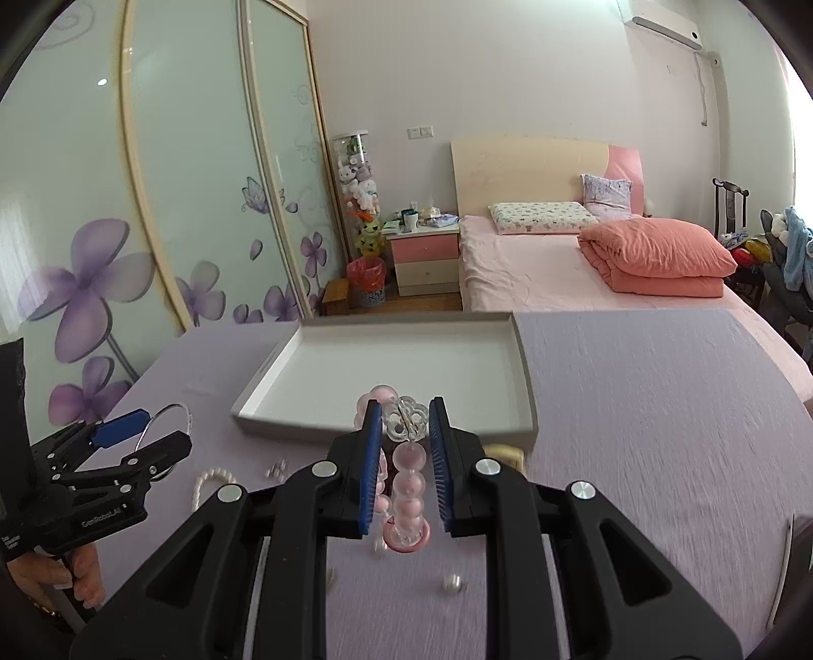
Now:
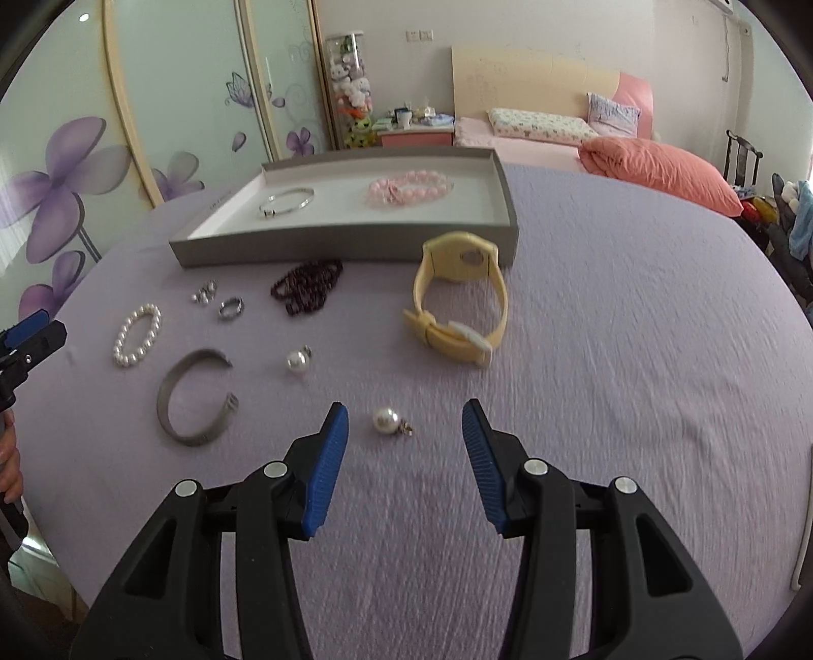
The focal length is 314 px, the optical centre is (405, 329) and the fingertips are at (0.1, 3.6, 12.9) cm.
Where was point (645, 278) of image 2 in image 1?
[639, 433]
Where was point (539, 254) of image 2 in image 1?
[553, 429]
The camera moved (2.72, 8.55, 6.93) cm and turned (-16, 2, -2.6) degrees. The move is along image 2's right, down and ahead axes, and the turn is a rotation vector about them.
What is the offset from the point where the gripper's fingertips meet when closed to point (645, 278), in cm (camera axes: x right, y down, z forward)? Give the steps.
In image 1: (639, 433)
Lens distortion: too large to triangulate
Estimated depth ≈ 20.0 cm
Right of the camera ≈ 19.7 cm
Down from the camera ≈ -4.2 cm
From the fingertips = (right, down, depth) - fingertips = (19.7, -4.2, 20.0) - (0.1, 3.6, 12.9) = (19.6, -7.8, 7.1) cm
If I closed now, would that point be between the fingertips? no
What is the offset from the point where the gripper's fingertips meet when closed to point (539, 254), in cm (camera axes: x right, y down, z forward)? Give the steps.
In image 1: (553, 429)
Lens distortion: too large to triangulate
Estimated depth ≈ 22.7 cm
Right of the camera ≈ 10.6 cm
Down from the camera ≈ -6.0 cm
From the fingertips = (right, down, depth) - fingertips = (10.6, -6.0, 22.7) - (0.1, 3.6, 12.9) = (10.5, -9.6, 9.8) cm
If I closed now, would that point be between the fingertips? no
